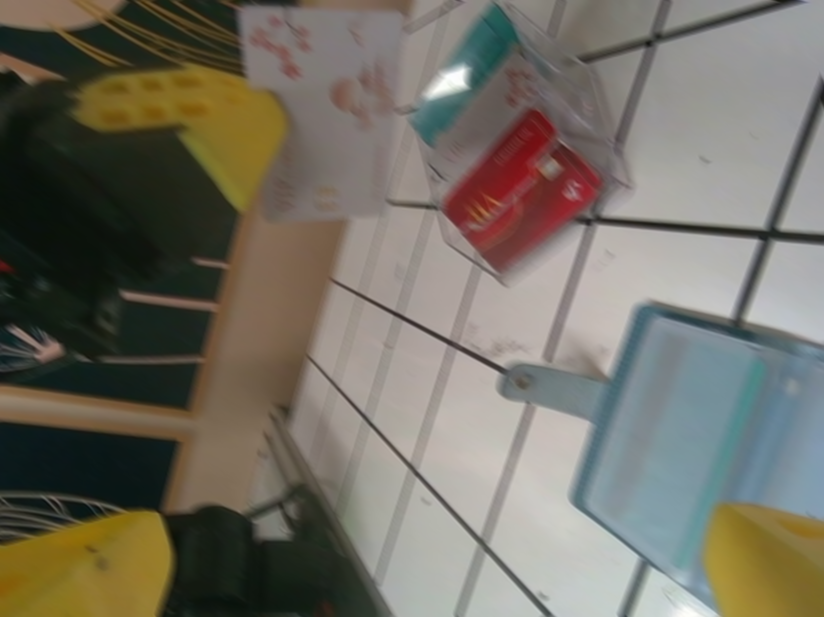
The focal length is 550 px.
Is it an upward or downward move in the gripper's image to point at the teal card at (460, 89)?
Up, in the camera frame.
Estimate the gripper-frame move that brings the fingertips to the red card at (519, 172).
Roughly 5.1 centimeters to the right, 1.9 centimeters up and 24.5 centimeters forward.
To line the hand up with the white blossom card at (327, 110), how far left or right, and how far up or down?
Move 3.8 centimeters to the left and 5.8 centimeters up to align with the white blossom card at (327, 110).
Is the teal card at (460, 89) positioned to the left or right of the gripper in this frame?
Right for the teal card at (460, 89).
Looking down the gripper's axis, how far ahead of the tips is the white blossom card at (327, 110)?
14.8 centimeters more.
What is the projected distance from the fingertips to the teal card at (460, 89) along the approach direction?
About 29.6 centimeters, forward only.
